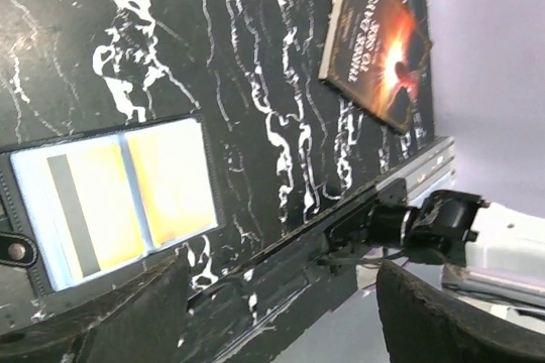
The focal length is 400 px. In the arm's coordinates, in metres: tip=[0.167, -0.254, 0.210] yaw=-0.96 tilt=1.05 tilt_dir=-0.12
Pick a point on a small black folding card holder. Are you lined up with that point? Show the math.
Small black folding card holder: pixel (11, 242)
Going straight down, the gripper lands at: (80, 212)
Error right in the picture ≈ -0.046 m
Error up in the picture ≈ -0.010 m
Picture right, in the arm's axes = (cos(yaw), sin(yaw)) = (cos(-0.96), sin(-0.96)) = (0.574, -0.819)
Picture up, in the arm's axes = (-sin(yaw), cos(yaw)) = (0.819, 0.574)
Move = error right × picture right + error up × picture up = -0.046 × (0.574, -0.819) + (-0.010) × (0.819, 0.574) = (-0.035, 0.032) m
Target = tip + move = (0.167, -0.254) + (-0.035, 0.032) = (0.132, -0.222) m
Length of the move = √((-0.035)² + 0.032²) = 0.047 m
Lined up (within 0.02 m)? 0.047 ≥ 0.02, so no
